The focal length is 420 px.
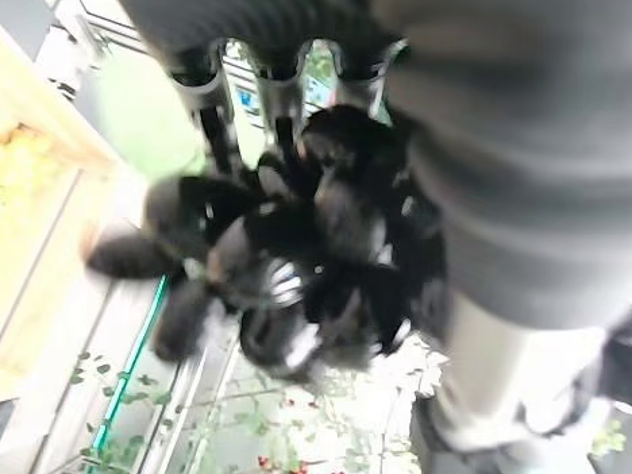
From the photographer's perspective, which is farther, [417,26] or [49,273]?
[49,273]

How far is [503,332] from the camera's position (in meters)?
0.126

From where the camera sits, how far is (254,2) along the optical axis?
9.2 centimetres

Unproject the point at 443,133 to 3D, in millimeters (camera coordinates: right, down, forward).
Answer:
(28, -22, 94)

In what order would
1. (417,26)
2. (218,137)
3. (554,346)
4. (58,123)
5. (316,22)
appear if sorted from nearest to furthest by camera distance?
(417,26) < (316,22) < (554,346) < (218,137) < (58,123)

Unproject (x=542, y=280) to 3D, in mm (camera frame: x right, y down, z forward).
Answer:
(57, 11, 104)

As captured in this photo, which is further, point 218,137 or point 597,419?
point 597,419

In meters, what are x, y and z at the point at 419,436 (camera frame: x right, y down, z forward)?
(0.059, 0.114, 0.227)

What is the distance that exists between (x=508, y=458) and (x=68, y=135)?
23.25 inches

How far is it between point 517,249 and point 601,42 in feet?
0.183

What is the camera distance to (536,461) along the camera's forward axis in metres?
0.239

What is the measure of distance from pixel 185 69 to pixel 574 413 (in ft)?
0.714

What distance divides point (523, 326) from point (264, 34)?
104 millimetres

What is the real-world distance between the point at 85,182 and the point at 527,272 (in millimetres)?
648

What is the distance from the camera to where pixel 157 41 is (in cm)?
10.9

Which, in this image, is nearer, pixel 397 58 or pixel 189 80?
pixel 397 58

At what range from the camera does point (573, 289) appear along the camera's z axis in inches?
4.09

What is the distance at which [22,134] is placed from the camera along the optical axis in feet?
1.874

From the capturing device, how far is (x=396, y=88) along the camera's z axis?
0.265 feet

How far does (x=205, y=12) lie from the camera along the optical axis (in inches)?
3.83

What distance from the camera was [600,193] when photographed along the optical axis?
0.283 ft

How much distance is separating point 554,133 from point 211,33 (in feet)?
0.260

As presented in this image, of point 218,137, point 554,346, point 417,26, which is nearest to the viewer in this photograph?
point 417,26
